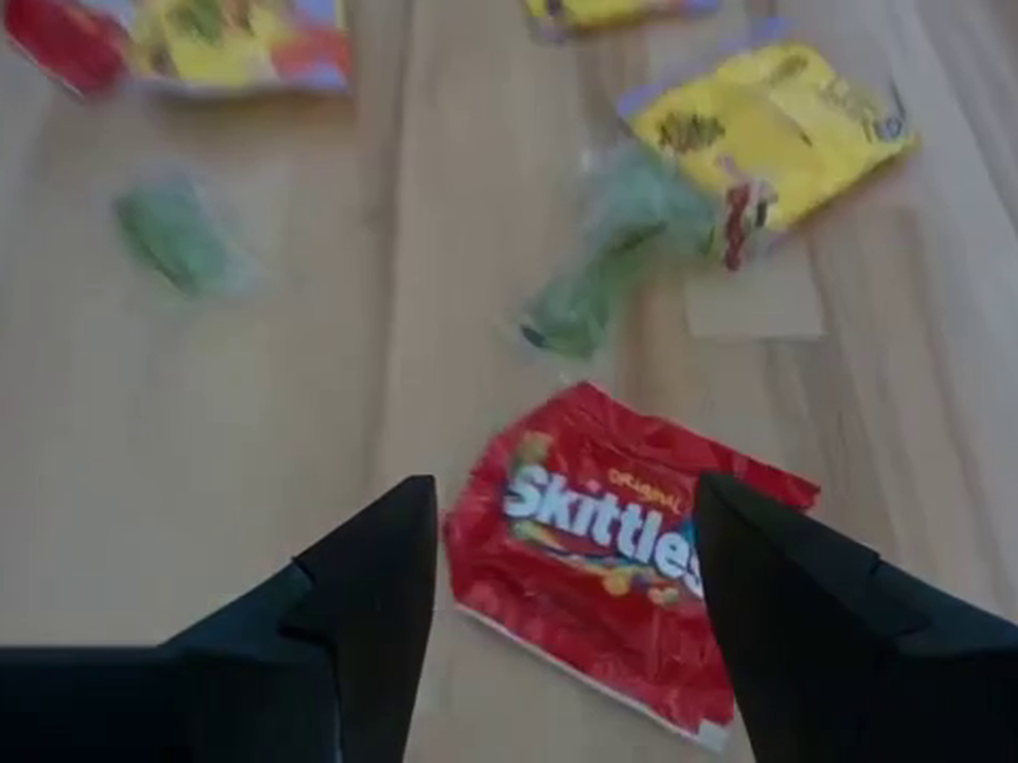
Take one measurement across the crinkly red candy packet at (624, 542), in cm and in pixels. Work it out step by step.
Actual span ≈ 7.2 cm
Edge pixels: (568, 668), (676, 426)
Apparent span = √((676 − 568)² + (668 − 426)²) = 265 px
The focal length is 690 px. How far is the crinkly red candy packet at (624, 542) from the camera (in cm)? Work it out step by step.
Depth = focal length × actual span / apparent span = 690 × 7.2 / 265 = 18.7 cm
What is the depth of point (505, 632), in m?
0.17
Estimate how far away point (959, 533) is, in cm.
18.1
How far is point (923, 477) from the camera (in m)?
0.19
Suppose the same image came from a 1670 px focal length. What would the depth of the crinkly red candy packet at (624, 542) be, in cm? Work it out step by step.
Depth = focal length × actual span / apparent span = 1670 × 7.2 / 265 = 45.4 cm
